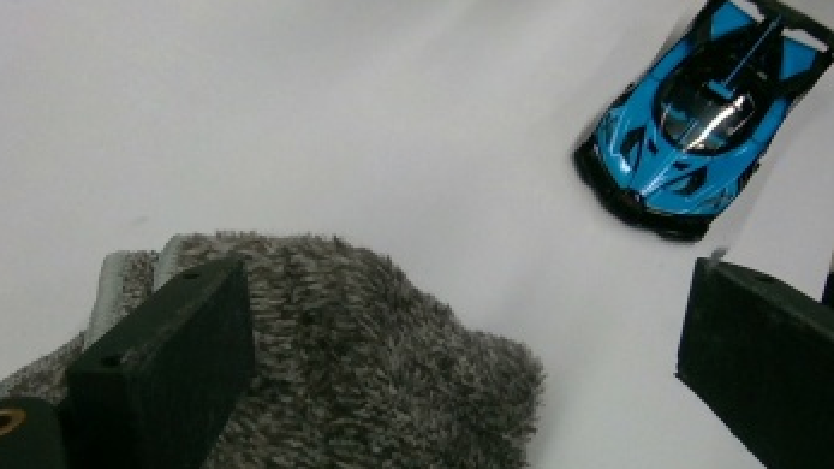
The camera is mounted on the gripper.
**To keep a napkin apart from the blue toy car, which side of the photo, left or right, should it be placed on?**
left

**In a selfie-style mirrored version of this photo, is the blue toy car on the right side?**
no

